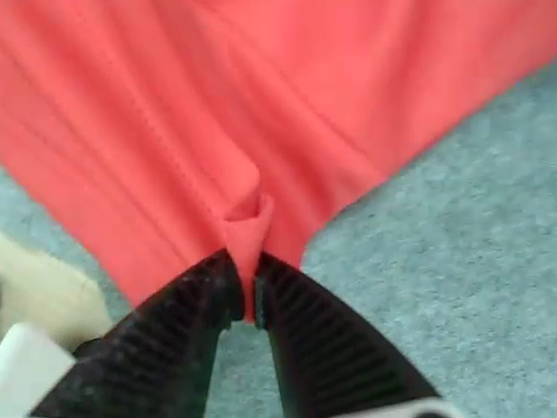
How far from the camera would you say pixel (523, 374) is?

about 20.9 cm

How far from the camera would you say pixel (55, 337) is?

about 18.0 cm

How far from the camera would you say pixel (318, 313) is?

about 10.8 cm

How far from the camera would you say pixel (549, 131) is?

about 16.7 cm

